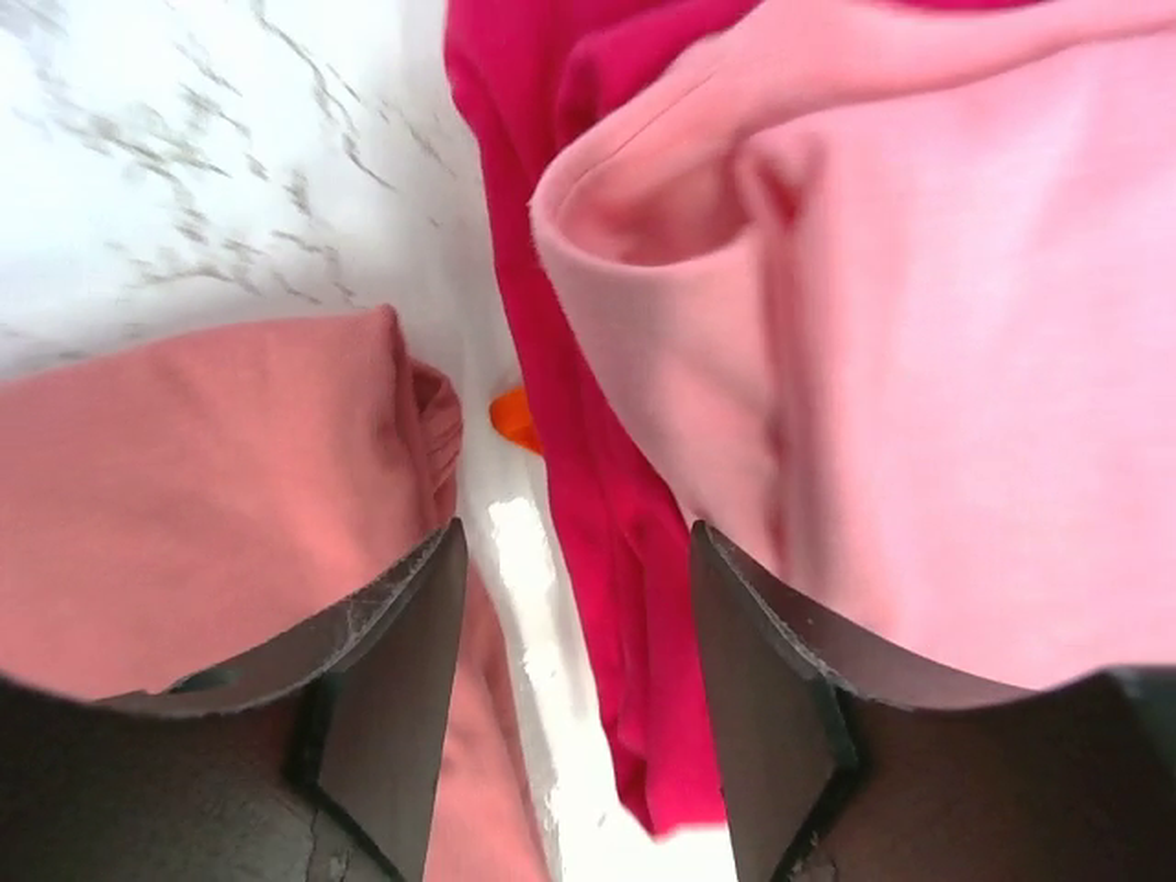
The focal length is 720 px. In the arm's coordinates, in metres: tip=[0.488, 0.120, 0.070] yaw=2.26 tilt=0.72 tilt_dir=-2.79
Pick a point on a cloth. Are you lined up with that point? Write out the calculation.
Cloth: pixel (864, 248)
Spot straight below the gripper: (523, 482)
Offset right in the image ~ 0.041 m
Offset up in the image ~ 0.057 m
Image right, in the arm's axes = (cos(yaw), sin(yaw)) = (cos(2.26), sin(2.26)) = (-0.636, 0.772)
Image up, in the arm's axes = (-sin(yaw), cos(yaw)) = (-0.772, -0.636)
Move = offset right * image right + offset up * image up = 0.041 * (-0.636, 0.772) + 0.057 * (-0.772, -0.636) = (-0.070, -0.005) m
New position = tip + move = (0.488, 0.120) + (-0.070, -0.005) = (0.418, 0.115) m
Length of the move = sqrt((-0.070)**2 + (-0.005)**2) = 0.070 m
Lined up (within 0.02 m)? 0.070 >= 0.02, so no
